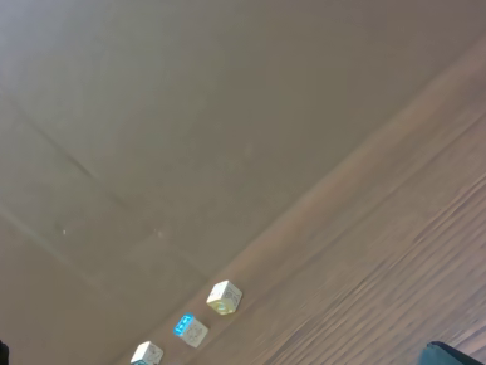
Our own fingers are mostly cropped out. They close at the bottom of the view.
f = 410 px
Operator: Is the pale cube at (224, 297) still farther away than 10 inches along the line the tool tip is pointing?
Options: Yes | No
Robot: Yes
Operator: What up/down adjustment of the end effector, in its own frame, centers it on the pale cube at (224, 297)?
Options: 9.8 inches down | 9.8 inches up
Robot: 9.8 inches down
